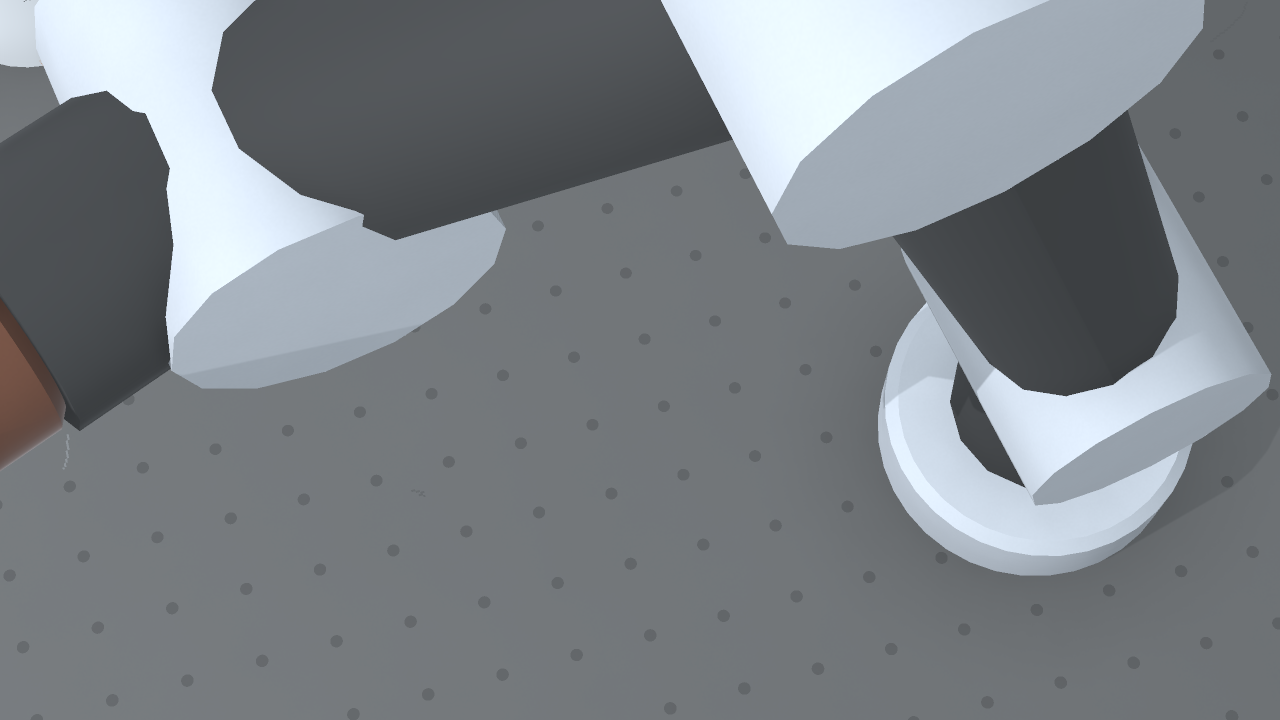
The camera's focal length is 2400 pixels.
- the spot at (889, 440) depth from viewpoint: 30.9 inches
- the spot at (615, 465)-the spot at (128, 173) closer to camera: the spot at (128, 173)
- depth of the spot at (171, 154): 19.4 inches
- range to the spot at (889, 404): 31.0 inches
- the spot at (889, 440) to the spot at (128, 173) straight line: 14.0 inches
